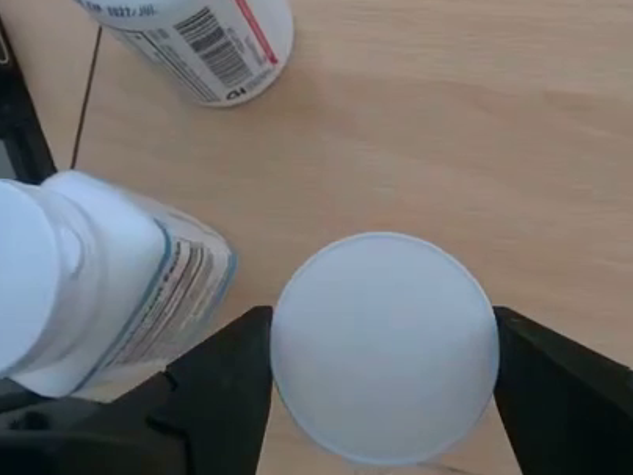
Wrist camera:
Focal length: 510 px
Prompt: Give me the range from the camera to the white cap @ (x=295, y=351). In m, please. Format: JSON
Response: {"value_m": 0.10}

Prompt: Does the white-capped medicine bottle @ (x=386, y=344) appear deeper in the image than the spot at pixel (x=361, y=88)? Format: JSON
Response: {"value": false}

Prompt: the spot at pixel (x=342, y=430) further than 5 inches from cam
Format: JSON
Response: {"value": false}

